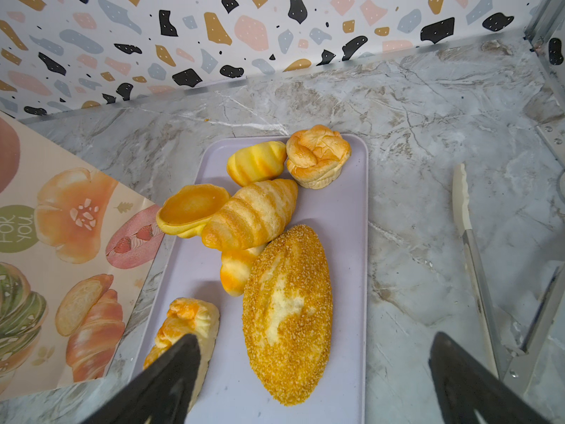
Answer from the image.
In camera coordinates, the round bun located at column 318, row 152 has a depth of 320 mm.
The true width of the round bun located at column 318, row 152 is 84 mm.
